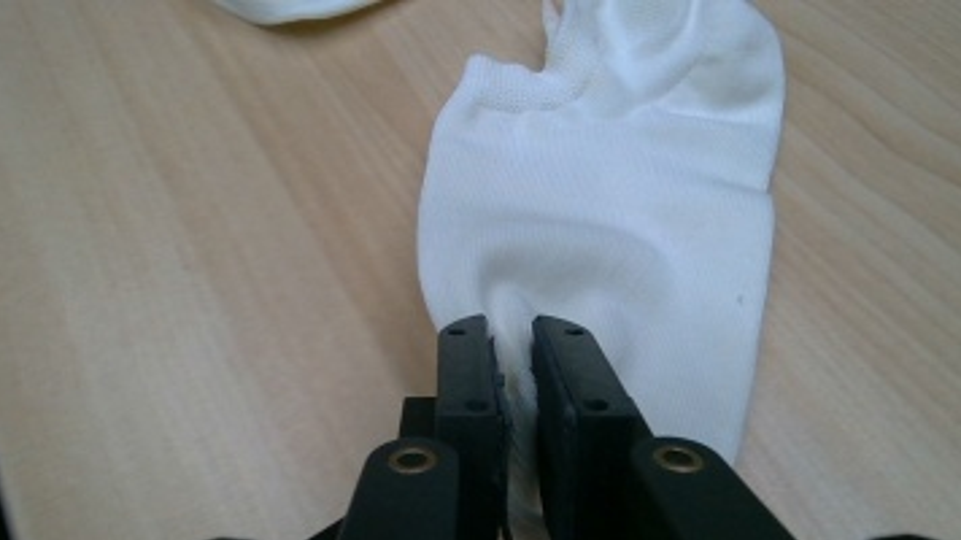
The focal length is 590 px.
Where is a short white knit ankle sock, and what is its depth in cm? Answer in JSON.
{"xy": [597, 209], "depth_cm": 12.9}
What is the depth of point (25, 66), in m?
0.174
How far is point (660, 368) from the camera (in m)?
0.103
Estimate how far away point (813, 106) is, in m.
0.166
